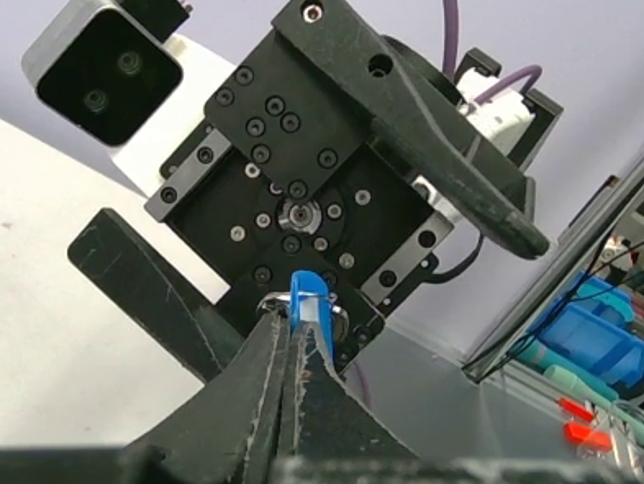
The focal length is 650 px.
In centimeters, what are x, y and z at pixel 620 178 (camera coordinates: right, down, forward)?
(35.8, -7.6, 77.6)

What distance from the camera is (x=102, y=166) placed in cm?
95.3

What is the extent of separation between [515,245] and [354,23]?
3.51 inches

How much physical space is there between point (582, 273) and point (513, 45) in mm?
305

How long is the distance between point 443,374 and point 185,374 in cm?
38.8

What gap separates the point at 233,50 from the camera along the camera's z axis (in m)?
0.84

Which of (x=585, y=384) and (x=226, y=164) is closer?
(x=226, y=164)

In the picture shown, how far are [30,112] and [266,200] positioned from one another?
84.4 centimetres

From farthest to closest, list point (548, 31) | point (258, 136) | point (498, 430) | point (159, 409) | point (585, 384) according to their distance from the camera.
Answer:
1. point (585, 384)
2. point (498, 430)
3. point (548, 31)
4. point (159, 409)
5. point (258, 136)

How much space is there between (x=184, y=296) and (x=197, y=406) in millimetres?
115

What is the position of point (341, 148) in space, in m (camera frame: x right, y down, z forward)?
(0.007, -0.032, 0.224)

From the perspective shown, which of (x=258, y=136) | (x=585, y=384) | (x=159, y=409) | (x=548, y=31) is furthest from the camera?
(x=585, y=384)

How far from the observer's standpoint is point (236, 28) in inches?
32.39

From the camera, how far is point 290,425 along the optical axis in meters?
0.09

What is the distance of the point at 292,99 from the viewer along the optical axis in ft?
0.73

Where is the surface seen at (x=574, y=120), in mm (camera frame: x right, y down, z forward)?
(300, -144, 770)

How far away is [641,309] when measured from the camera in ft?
4.57

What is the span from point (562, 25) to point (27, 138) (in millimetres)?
712

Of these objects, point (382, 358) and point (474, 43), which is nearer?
point (474, 43)

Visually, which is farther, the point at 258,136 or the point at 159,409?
the point at 159,409

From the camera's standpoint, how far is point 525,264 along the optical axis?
2.855 feet

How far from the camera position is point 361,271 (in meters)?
0.24

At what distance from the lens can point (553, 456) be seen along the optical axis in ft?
2.91
